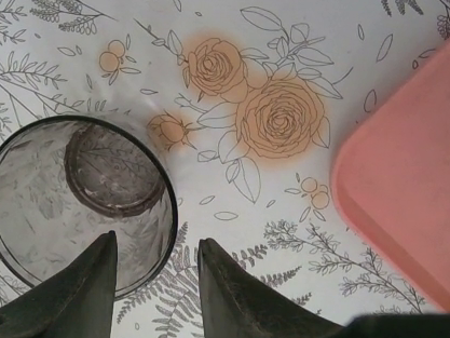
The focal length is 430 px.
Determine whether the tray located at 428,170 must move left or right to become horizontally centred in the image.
left
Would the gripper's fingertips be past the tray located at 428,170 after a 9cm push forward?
yep
